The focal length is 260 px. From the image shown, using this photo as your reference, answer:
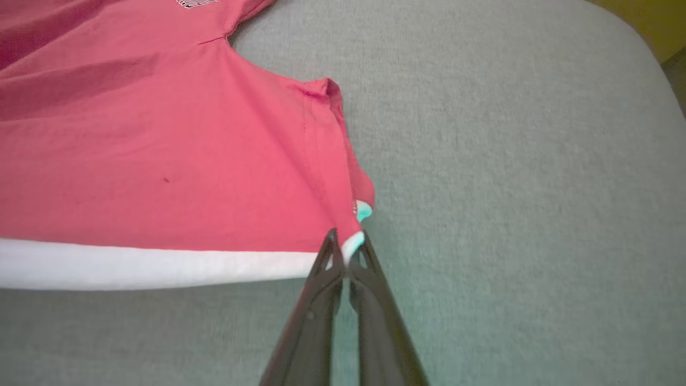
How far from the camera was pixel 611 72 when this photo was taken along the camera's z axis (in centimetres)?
23.3

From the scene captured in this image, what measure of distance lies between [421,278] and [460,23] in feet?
0.79

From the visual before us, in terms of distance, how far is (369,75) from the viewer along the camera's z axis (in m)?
0.21

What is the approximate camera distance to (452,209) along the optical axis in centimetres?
17.9

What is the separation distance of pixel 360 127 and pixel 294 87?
5.7cm

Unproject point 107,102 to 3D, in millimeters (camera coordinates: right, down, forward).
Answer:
(-175, -84, 190)

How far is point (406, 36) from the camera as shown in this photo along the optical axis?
0.763 ft

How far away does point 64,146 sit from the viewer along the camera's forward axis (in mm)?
174

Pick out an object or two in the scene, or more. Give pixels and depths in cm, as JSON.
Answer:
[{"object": "garment", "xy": [161, 161], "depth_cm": 17.7}]

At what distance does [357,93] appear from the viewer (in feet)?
0.68

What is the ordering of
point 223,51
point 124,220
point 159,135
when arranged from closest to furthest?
point 124,220 < point 159,135 < point 223,51

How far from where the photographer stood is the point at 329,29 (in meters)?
0.23

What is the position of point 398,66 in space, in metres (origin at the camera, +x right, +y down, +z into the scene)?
(0.046, -0.123, 0.218)

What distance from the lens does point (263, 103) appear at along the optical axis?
18.5 cm

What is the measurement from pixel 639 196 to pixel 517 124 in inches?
4.15

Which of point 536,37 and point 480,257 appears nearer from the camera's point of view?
point 480,257

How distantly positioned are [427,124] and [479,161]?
0.05 meters

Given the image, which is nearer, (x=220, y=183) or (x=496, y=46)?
(x=220, y=183)
